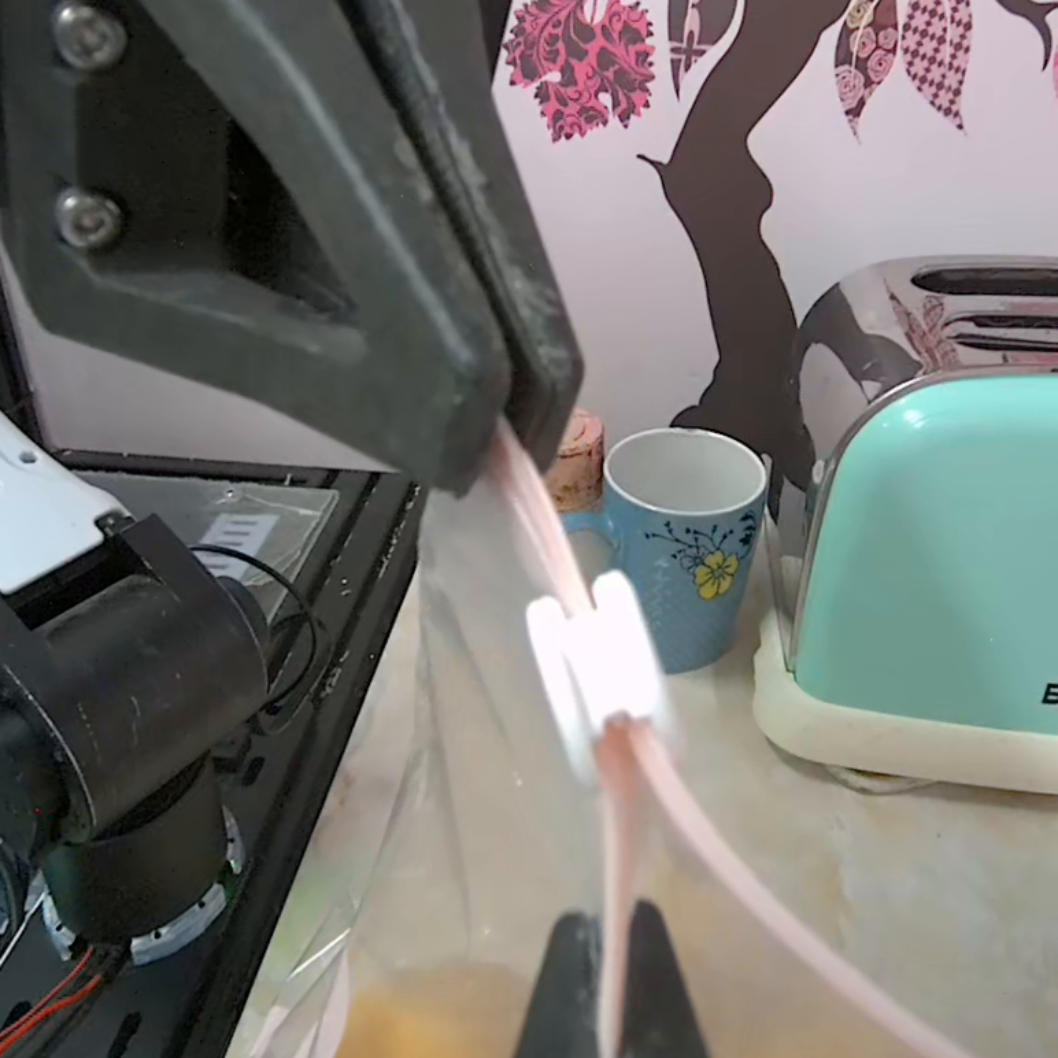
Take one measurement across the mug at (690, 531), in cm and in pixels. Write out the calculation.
Actual span ≈ 9.9 cm
Opposite edges: (627, 439), (740, 604)
Apparent span = sqrt((740 - 627)^2 + (604 - 439)^2) = 200 px
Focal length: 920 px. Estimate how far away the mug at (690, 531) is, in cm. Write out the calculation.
Depth = focal length * actual span / apparent span = 920 * 9.9 / 200 = 45.5 cm
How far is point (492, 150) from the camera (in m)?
0.097
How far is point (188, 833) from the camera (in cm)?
32.6
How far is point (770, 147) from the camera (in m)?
0.538
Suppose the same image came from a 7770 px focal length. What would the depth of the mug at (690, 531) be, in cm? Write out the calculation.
Depth = focal length * actual span / apparent span = 7770 * 9.9 / 200 = 384.6 cm
